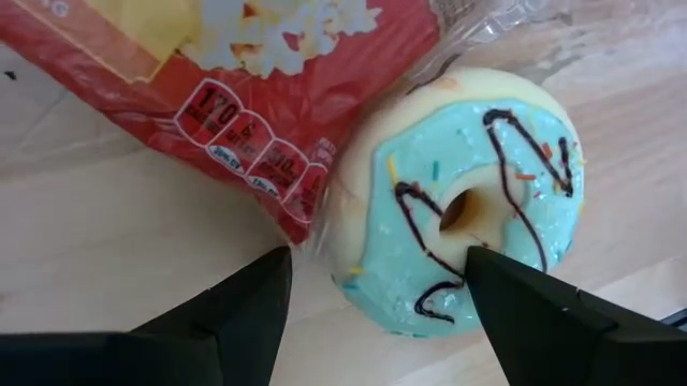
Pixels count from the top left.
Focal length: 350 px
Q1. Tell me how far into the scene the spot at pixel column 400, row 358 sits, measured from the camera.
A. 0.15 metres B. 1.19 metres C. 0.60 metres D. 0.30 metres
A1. A.

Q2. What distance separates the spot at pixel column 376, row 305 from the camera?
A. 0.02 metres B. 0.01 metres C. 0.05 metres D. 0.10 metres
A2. D.

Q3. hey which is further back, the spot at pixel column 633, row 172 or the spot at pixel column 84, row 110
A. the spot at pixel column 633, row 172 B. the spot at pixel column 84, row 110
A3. A.

